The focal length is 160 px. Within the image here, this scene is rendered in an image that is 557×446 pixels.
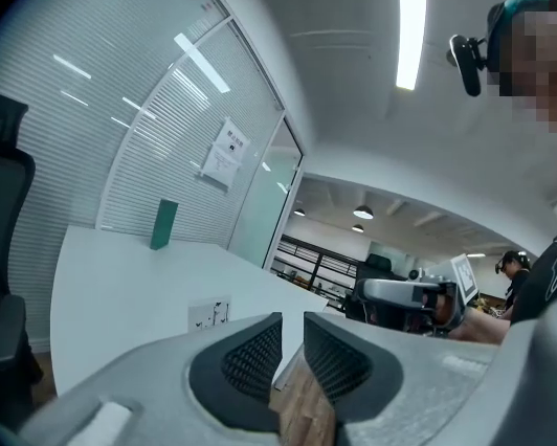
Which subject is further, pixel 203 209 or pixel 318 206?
pixel 318 206

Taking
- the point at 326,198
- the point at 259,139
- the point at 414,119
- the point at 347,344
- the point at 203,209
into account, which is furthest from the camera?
the point at 326,198

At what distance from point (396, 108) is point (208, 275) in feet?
11.174

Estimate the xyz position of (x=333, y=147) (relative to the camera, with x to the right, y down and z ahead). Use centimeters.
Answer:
(95.5, -138.6, 260.8)

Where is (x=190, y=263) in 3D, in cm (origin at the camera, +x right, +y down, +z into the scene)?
(-44.5, 19.4, 73.6)

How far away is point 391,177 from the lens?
2069 millimetres

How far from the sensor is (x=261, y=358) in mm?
77

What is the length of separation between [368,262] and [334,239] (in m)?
2.737

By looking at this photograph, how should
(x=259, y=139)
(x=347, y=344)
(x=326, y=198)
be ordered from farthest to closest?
(x=326, y=198), (x=259, y=139), (x=347, y=344)

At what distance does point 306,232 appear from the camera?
4832 mm

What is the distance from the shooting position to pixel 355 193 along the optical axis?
440.5 centimetres

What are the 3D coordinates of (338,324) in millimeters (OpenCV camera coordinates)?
(36, 63, 82)

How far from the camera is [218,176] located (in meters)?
1.262

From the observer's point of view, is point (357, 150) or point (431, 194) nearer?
point (431, 194)

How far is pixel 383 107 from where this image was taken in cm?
200.8

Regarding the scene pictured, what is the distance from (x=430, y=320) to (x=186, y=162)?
131.7 cm

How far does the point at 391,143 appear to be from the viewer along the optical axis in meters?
2.172

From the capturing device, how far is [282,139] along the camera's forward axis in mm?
2005

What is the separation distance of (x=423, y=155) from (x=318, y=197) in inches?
126.82

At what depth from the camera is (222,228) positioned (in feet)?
4.810

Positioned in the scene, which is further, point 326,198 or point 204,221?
point 326,198

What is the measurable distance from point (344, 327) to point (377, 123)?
3453mm

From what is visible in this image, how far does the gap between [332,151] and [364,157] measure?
0.580 meters
